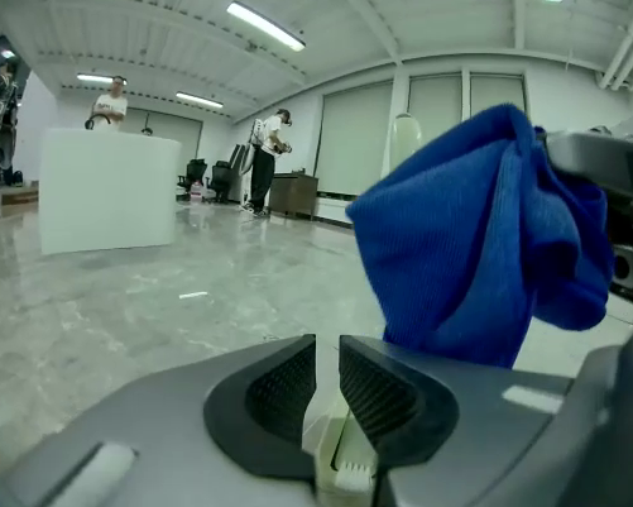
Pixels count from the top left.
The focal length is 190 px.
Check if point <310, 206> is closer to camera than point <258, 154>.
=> No
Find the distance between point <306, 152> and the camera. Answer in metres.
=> 3.43 m
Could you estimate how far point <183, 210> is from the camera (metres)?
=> 2.41 m
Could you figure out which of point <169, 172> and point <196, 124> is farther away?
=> Point <196, 124>
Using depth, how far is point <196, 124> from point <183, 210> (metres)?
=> 4.38 m
